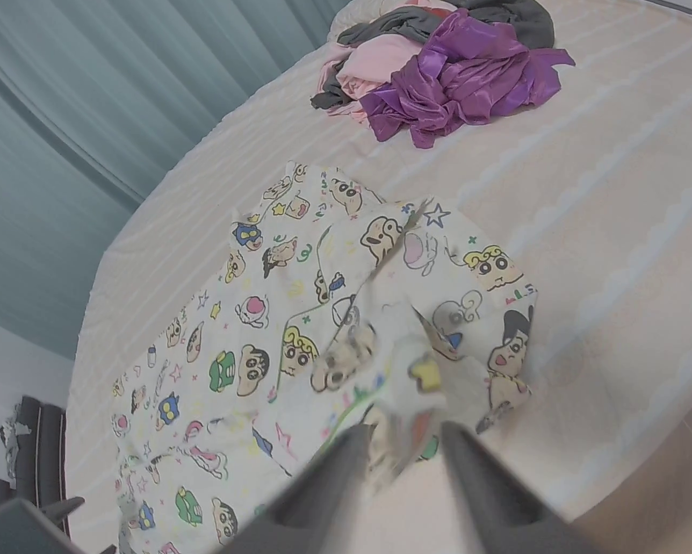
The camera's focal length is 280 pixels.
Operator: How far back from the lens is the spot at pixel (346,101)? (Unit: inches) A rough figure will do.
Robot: 17
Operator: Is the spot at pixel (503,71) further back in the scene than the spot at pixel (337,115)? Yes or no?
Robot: no
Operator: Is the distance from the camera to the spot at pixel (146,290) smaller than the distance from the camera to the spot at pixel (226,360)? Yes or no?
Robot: no
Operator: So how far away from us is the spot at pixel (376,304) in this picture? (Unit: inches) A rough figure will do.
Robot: 9
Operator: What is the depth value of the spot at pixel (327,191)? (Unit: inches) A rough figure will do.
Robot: 12
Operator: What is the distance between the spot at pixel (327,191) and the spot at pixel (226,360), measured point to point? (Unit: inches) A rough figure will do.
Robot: 9
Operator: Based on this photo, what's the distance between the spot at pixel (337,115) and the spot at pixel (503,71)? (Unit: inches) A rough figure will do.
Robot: 12
